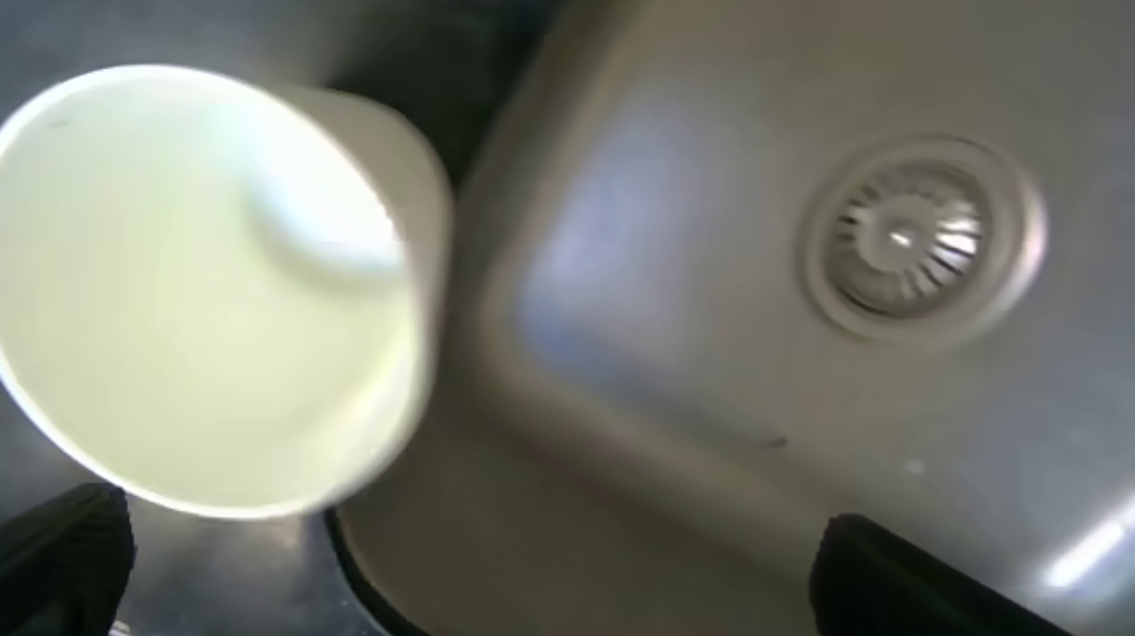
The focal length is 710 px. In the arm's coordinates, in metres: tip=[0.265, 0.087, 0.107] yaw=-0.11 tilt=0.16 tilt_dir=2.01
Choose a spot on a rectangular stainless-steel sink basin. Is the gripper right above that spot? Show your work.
Rectangular stainless-steel sink basin: pixel (808, 315)
Spot straight below the gripper: (510, 275)
Error right in the picture ≈ 0.079 m
Error up in the picture ≈ -0.006 m
Picture right, in the arm's axes = (cos(yaw), sin(yaw)) = (cos(-0.11), sin(-0.11)) = (0.994, -0.110)
Picture up, in the arm's axes = (-sin(yaw), cos(yaw)) = (0.110, 0.994)
Move = error right · picture right + error up · picture up = 0.079 · (0.994, -0.110) + (-0.006) · (0.110, 0.994) = (0.078, -0.015) m
Goal = tip + move = (0.265, 0.087) + (0.078, -0.015) = (0.343, 0.072) m
Distance to move = √(0.078² + (-0.015)²) = 0.079 m
Lined up (within 0.02 m)? 0.079 ≥ 0.02, so no
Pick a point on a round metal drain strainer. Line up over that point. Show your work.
Round metal drain strainer: pixel (928, 220)
Spot straight below the gripper: (510, 275)
Error right in the picture ≈ 0.105 m
Error up in the picture ≈ 0.021 m
Picture right, in the arm's axes = (cos(yaw), sin(yaw)) = (cos(-0.11), sin(-0.11)) = (0.994, -0.110)
Picture up, in the arm's axes = (-sin(yaw), cos(yaw)) = (0.110, 0.994)
Move = error right · picture right + error up · picture up = 0.105 · (0.994, -0.110) + 0.021 · (0.110, 0.994) = (0.107, 0.009) m
Goal = tip + move = (0.265, 0.087) + (0.107, 0.009) = (0.372, 0.096) m
Distance to move = √(0.107² + 0.009²) = 0.107 m
Lined up to begin with (within 0.02 m)? 0.107 ≥ 0.02, so no
